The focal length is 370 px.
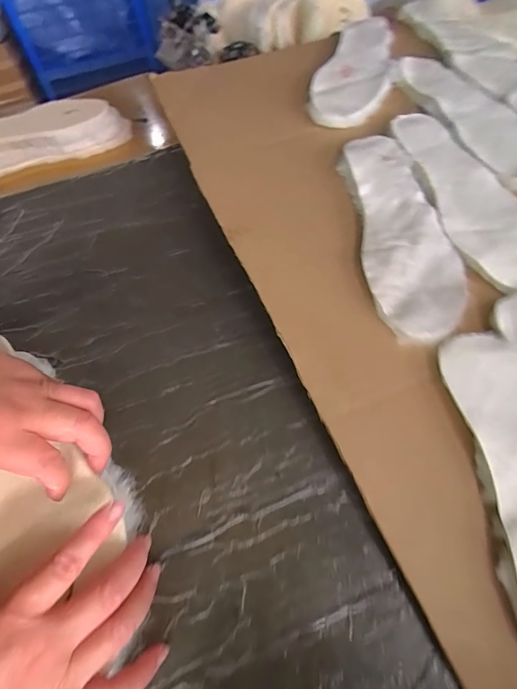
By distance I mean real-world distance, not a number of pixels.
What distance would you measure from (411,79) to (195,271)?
42.1cm

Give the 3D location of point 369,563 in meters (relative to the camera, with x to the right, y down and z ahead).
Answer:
(0.080, 0.158, 0.264)

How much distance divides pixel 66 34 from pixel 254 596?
102.08 inches

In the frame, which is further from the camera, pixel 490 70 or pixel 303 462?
pixel 490 70

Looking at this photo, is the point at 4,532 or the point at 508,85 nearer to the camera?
the point at 4,532

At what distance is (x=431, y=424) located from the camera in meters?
0.299

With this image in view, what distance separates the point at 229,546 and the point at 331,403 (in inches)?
5.38

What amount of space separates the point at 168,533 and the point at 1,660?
0.115 metres

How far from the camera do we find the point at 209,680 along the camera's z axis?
232 millimetres

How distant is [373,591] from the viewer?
0.254 metres

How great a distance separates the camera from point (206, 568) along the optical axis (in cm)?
26.8

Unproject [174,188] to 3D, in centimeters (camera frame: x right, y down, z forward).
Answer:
(-12.2, -22.8, 53.4)

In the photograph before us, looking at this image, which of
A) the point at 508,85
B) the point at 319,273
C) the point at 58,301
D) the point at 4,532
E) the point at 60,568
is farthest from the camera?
the point at 508,85

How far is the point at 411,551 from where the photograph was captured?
25.8 cm

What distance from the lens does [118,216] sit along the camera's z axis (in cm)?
52.2

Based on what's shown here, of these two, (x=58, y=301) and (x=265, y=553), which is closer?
(x=265, y=553)

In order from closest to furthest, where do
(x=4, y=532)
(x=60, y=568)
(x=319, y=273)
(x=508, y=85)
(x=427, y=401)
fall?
1. (x=60, y=568)
2. (x=4, y=532)
3. (x=427, y=401)
4. (x=319, y=273)
5. (x=508, y=85)

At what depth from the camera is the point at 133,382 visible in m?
0.358

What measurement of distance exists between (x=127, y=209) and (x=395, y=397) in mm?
448

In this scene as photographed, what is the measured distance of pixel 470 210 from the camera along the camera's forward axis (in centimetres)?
38.7

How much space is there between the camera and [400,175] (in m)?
0.423

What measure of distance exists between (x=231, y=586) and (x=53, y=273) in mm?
401

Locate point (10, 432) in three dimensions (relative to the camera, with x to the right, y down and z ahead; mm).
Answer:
(-154, 55, 228)
